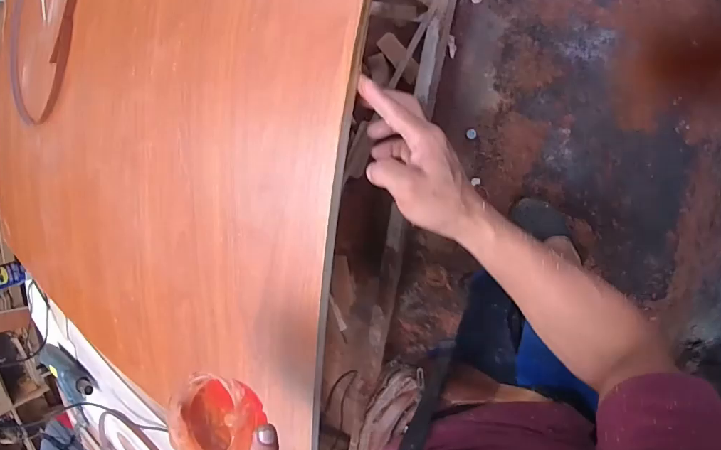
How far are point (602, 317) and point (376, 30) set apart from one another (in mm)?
1115

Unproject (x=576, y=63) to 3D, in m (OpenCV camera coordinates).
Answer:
(0.572, -0.430, 1.014)

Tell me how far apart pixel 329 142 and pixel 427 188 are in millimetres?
100

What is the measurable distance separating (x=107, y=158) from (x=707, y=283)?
148.7 centimetres

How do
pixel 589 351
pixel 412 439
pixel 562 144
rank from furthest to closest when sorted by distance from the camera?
pixel 562 144 > pixel 412 439 > pixel 589 351

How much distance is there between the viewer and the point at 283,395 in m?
0.501

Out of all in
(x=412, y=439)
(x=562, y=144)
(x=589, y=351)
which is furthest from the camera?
(x=562, y=144)

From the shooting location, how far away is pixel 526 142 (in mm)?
1137

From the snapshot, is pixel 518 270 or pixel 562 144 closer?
pixel 518 270

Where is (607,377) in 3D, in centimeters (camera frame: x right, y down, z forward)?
(22.9, 15.4, 35.5)

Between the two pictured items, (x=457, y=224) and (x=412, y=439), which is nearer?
(x=457, y=224)

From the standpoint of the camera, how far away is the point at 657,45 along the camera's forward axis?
885 millimetres

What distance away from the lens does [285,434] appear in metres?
0.526

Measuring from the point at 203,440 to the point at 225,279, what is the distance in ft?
0.655

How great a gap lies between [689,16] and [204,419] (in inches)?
51.84

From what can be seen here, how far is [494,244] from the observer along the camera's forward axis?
1.207ft

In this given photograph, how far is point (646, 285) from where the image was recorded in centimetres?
111.7

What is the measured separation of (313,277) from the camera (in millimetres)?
432

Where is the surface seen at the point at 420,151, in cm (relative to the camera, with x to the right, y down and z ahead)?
(4.9, -6.1, 35.4)

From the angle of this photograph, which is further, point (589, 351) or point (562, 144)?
point (562, 144)

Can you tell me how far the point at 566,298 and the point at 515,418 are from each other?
165 millimetres

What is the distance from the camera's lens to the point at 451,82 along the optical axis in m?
1.188

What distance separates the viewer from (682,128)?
913 mm
